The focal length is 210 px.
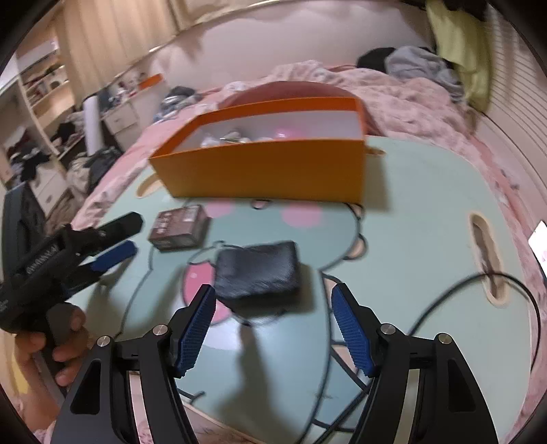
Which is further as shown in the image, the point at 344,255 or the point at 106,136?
the point at 106,136

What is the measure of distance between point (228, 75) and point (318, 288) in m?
1.520

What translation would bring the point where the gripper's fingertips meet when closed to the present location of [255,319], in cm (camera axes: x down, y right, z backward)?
(2.5, -1.3, -1.0)

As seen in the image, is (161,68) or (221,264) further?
(161,68)

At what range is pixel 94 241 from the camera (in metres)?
0.109

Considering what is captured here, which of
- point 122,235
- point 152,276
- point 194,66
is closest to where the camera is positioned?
point 122,235

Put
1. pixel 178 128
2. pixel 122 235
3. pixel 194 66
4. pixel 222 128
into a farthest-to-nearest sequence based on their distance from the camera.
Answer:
pixel 194 66 > pixel 178 128 > pixel 222 128 > pixel 122 235

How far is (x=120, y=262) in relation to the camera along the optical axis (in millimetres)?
191

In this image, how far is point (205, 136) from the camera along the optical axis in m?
0.306

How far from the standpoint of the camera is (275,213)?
0.659 feet

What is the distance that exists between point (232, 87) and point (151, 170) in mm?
684

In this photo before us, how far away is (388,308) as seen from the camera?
0.400 ft

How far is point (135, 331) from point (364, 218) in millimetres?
232

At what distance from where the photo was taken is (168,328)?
72 mm

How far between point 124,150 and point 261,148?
1.752m

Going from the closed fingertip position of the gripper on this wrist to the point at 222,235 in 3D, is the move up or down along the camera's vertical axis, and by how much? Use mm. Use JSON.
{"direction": "up", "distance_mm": 34}

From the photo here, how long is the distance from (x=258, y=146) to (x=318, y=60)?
126.4 cm

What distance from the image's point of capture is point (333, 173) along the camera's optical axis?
16.6 centimetres

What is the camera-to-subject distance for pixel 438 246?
0.456ft

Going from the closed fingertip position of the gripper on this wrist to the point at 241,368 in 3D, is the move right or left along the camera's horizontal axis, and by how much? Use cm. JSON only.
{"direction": "left", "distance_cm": 2.2}

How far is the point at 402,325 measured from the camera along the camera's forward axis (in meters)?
0.112

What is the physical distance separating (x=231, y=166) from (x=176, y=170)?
78mm

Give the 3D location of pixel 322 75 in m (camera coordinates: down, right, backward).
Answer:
(-0.653, 0.207, -0.678)

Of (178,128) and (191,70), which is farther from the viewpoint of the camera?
(191,70)

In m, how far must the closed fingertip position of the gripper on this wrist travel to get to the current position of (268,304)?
0.021

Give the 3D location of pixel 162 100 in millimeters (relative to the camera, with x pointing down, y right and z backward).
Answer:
(-1011, -840, -1210)

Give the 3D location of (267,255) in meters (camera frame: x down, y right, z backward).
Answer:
(0.015, -0.003, -0.139)
